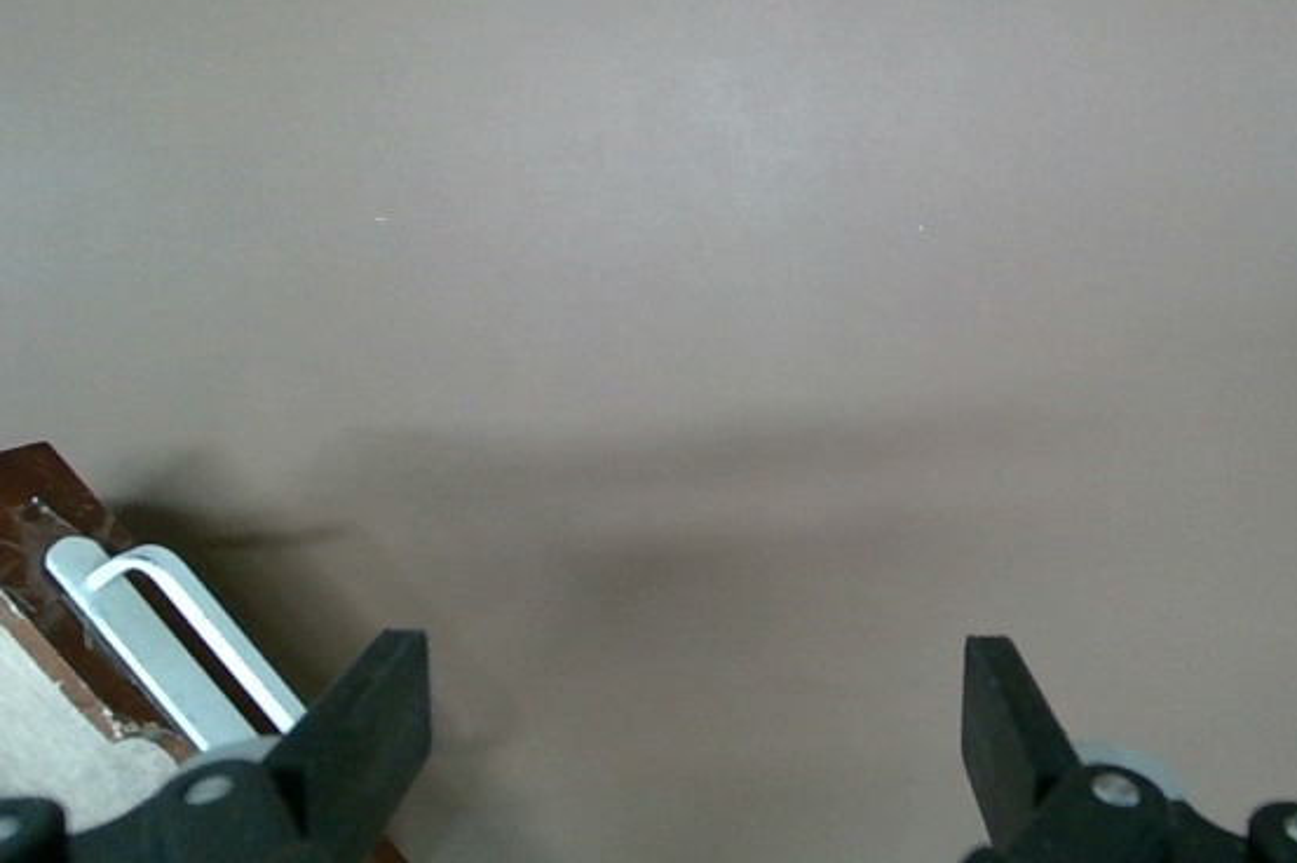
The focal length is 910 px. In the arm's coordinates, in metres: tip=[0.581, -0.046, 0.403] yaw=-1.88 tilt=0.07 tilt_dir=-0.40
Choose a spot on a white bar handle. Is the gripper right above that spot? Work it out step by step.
White bar handle: at (172, 639)
Going straight down, the gripper lands at: (730, 333)
Offset right in the picture ≈ -0.254 m
Offset up in the picture ≈ -0.118 m
Picture right, in the arm's axes = (cos(yaw), sin(yaw)) = (cos(-1.88), sin(-1.88)) = (-0.304, -0.953)
Picture up, in the arm's axes = (-sin(yaw), cos(yaw)) = (0.953, -0.304)
Move = offset right × picture right + offset up × picture up = -0.254 × (-0.304, -0.953) + (-0.118) × (0.953, -0.304) = (-0.035, 0.278) m
Goal = tip + move = (0.581, -0.046) + (-0.035, 0.278) = (0.546, 0.232) m
Distance to move = √((-0.035)² + 0.278²) = 0.280 m
Lined up (within 0.02 m)? 0.280 ≥ 0.02, so no
